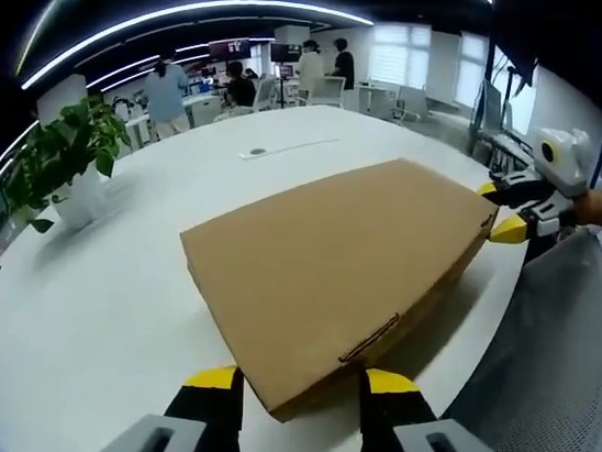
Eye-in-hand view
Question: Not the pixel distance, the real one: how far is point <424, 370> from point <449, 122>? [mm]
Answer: 2343

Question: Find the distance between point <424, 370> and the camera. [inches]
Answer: 6.3

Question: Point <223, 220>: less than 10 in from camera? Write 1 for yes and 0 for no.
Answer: 1

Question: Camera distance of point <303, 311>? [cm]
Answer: 10.5

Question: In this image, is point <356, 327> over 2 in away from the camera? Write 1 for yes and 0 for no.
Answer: 1

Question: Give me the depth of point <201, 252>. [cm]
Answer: 15.0

